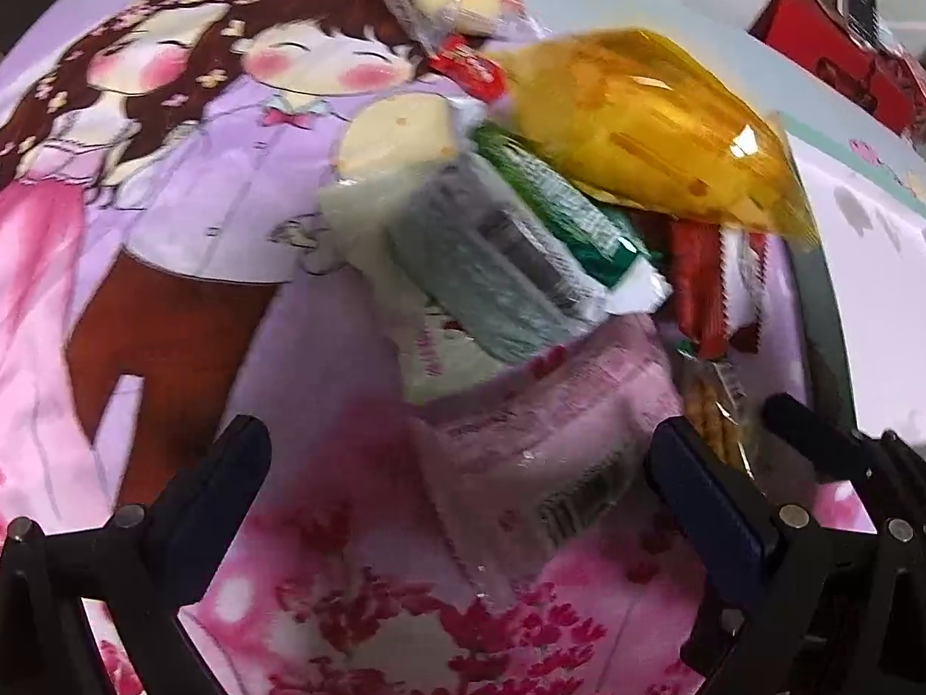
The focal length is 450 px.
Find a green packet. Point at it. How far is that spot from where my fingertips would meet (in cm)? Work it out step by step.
Where the fingertips would meet: at (456, 409), depth ≈ 13.1 cm
Green packet: at (600, 239), depth ≈ 11.4 cm
Ahead = object depth - fingertip depth = 11.4 - 13.1 = -1.7 cm
Right of the fingertips ≈ 3.8 cm
Down from the fingertips ≈ -4.9 cm
Total distance = √(ahead² + right² + down²) = √((-1.7)² + 3.8² + (-4.9)²) = 6.4 cm
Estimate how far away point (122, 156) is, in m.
0.169
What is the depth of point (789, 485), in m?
0.160
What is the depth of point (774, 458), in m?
0.164
